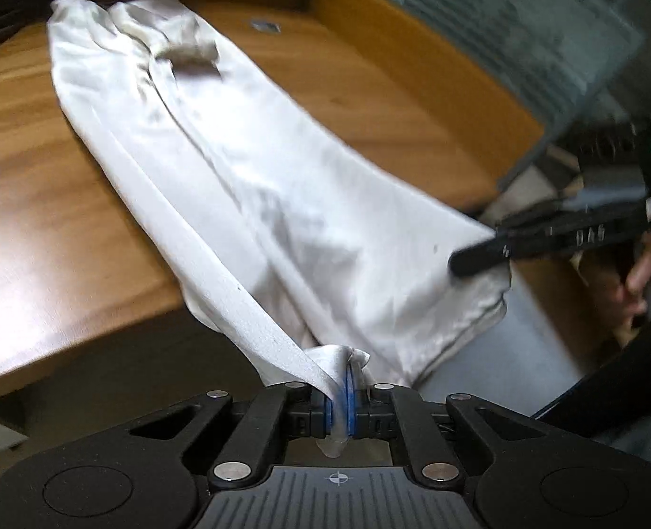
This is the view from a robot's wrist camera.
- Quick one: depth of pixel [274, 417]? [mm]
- 81 millimeters
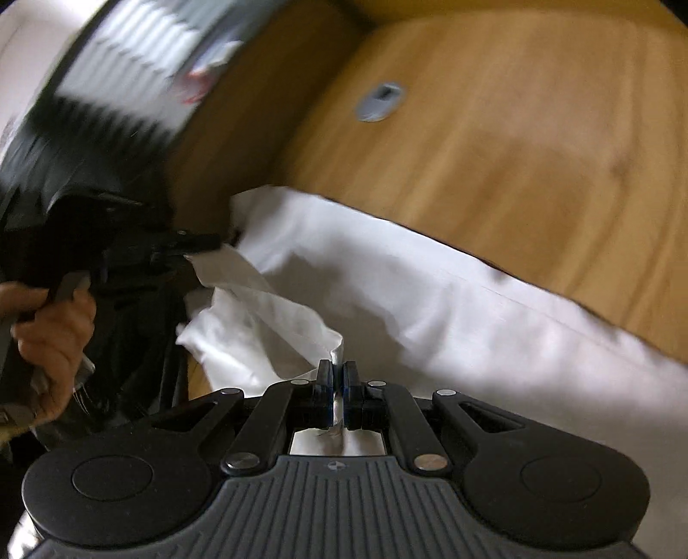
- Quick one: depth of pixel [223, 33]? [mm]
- 303 millimeters
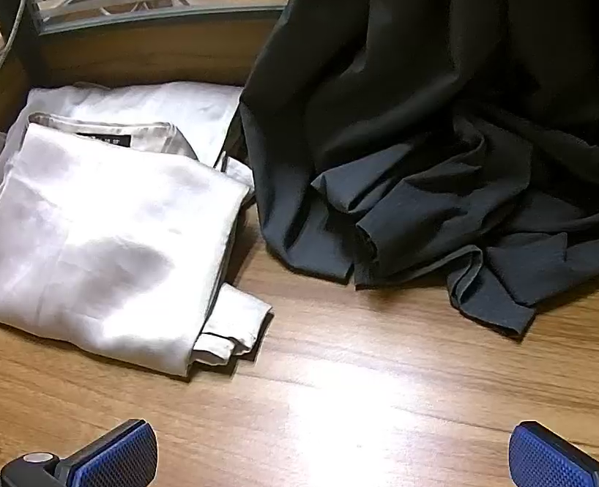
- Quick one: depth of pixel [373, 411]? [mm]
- 341 millimeters
